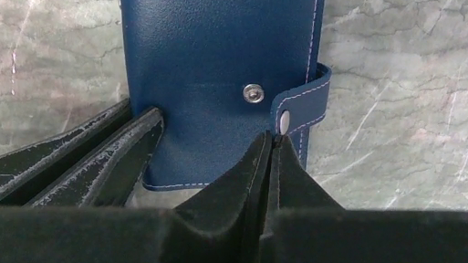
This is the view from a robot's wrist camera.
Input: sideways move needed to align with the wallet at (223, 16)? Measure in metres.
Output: 0.019 metres left
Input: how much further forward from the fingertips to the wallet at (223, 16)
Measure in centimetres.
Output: roughly 3.6 centimetres
